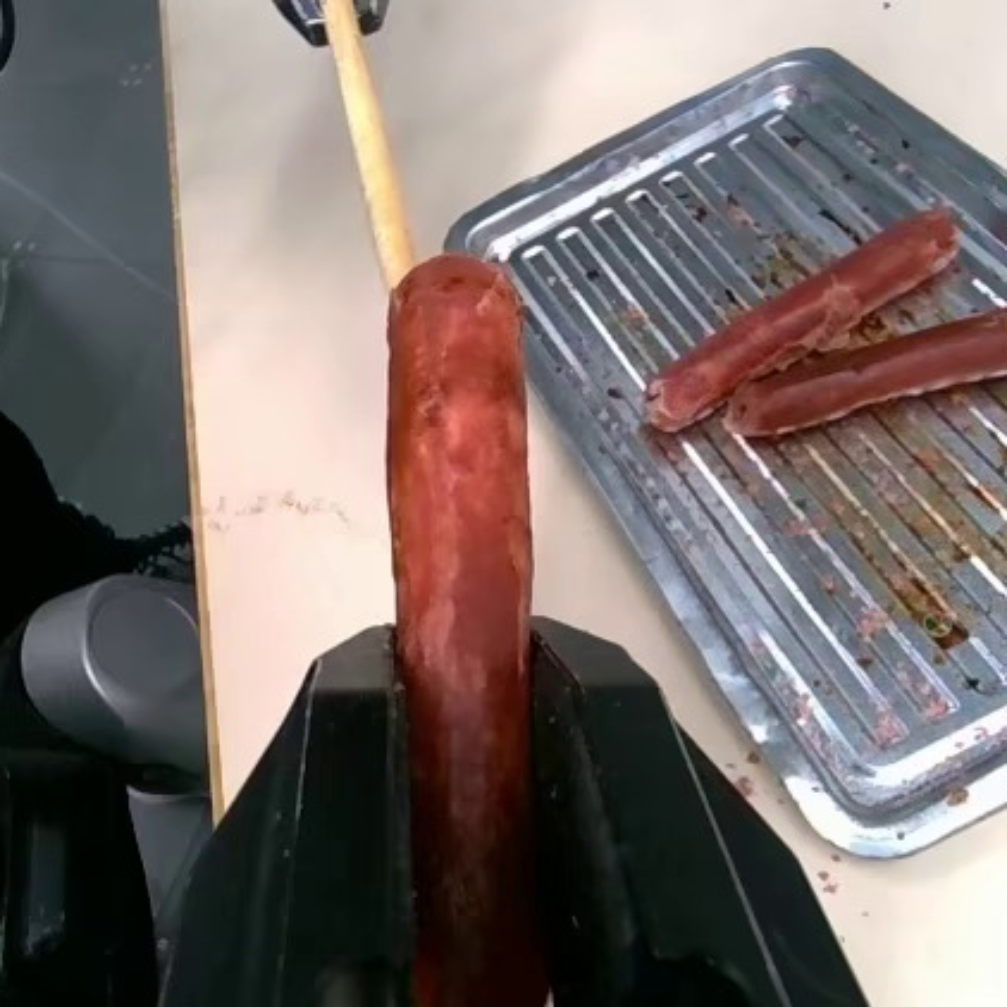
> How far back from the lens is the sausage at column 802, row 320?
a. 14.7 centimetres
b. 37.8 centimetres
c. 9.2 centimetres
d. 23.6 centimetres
d
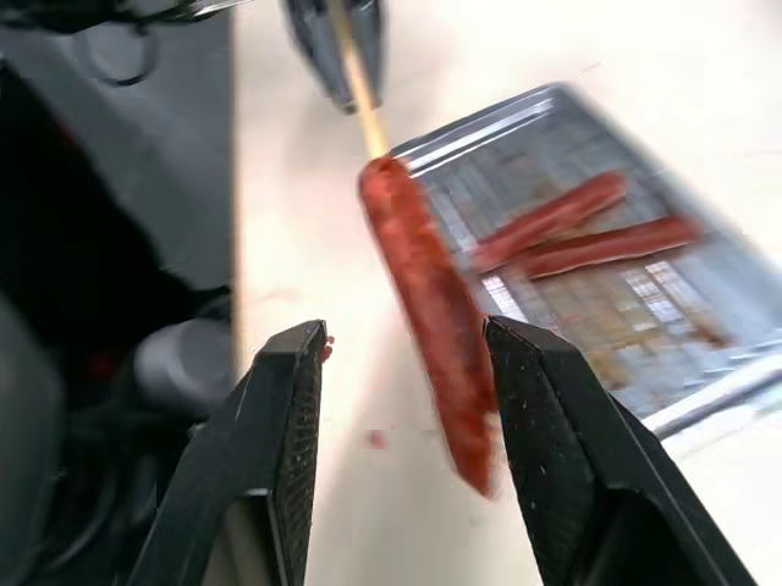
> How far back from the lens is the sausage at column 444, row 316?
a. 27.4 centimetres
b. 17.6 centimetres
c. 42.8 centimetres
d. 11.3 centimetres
d
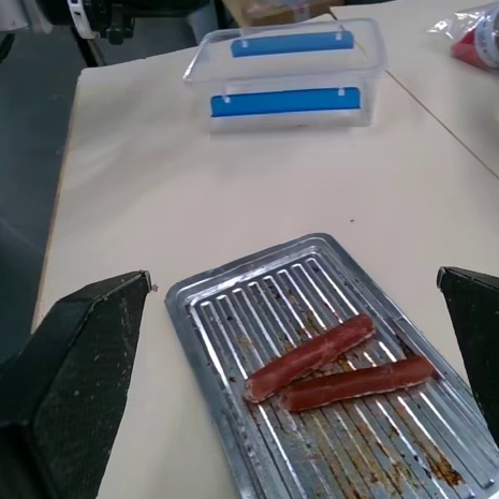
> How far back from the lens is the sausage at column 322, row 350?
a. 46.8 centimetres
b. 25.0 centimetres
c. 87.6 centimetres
b
